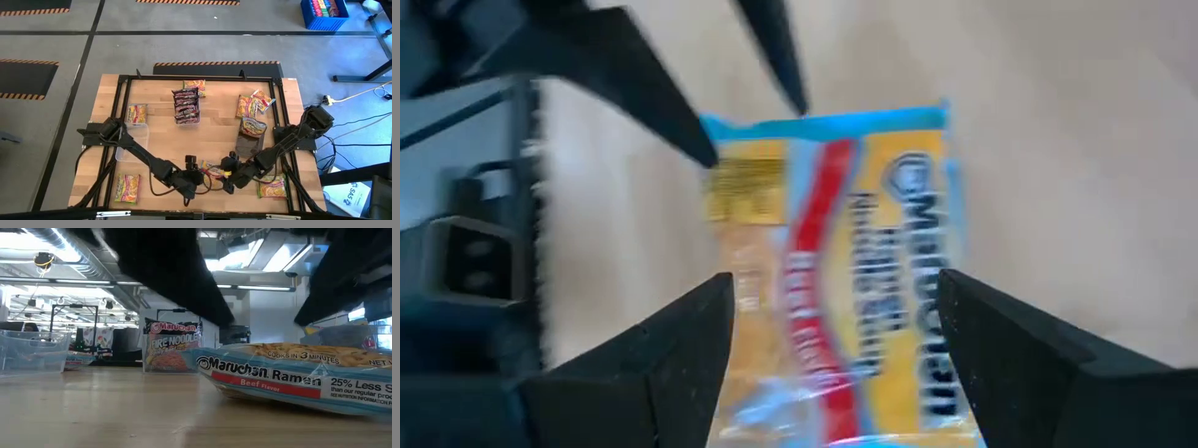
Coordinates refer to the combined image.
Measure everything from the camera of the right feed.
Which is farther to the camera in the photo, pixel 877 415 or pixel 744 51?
pixel 744 51

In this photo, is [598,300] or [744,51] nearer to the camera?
[598,300]

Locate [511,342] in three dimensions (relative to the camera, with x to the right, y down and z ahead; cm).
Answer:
(-15.4, 6.3, 21.6)

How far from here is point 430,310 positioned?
184 millimetres

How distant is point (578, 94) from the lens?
281 millimetres

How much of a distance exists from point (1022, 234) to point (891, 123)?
0.073m

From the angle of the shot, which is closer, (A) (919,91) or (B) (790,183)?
(B) (790,183)

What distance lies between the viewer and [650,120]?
5.75 inches

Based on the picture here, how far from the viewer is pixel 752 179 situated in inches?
6.86

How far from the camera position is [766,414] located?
148 mm

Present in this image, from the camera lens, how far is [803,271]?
0.514ft

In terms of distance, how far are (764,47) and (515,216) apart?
20.9 centimetres

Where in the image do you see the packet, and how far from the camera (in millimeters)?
(837,274), 153 millimeters

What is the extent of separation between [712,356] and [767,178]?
0.102 m

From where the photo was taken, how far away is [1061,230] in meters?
0.167

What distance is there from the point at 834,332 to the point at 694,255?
0.096 meters

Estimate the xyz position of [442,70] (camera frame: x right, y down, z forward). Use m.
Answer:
(-0.117, -0.050, 0.131)

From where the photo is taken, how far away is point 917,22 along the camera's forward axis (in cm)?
22.3
